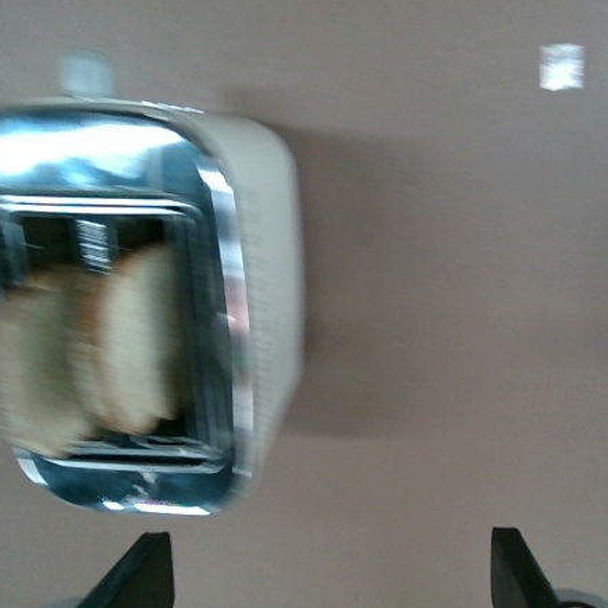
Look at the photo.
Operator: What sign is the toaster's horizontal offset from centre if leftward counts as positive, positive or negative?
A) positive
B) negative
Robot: A
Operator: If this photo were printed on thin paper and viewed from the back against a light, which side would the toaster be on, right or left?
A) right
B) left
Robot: A
